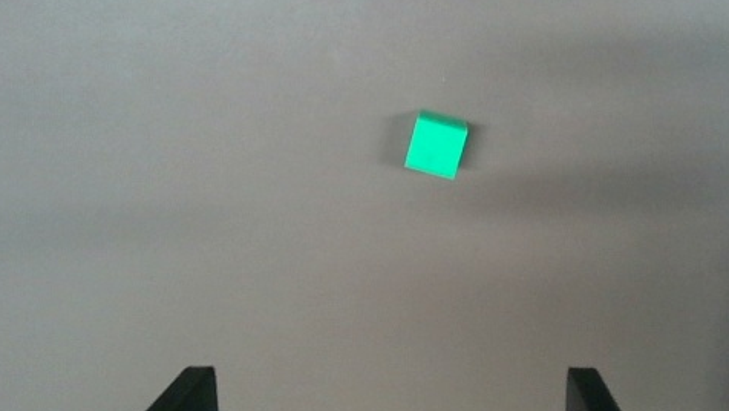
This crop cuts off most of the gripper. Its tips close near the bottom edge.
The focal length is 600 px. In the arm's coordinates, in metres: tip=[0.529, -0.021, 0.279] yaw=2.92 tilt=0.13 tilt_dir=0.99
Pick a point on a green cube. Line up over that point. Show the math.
Green cube: at (437, 143)
Spot straight below the gripper: (433, 187)
Gap right in the image ~ 0.004 m
Gap up in the image ~ 0.037 m
Image right, in the arm's axes = (cos(yaw), sin(yaw)) = (cos(2.92), sin(2.92)) = (-0.976, 0.220)
Image up, in the arm's axes = (-sin(yaw), cos(yaw)) = (-0.220, -0.976)
Move = gap right * image right + gap up * image up = 0.004 * (-0.976, 0.220) + 0.037 * (-0.220, -0.976) = (-0.012, -0.035) m
New position = tip + move = (0.529, -0.021) + (-0.012, -0.035) = (0.517, -0.056) m
Length of the move = sqrt((-0.012)**2 + (-0.035)**2) = 0.037 m
Lined up already (within 0.02 m)? 0.037 >= 0.02, so no
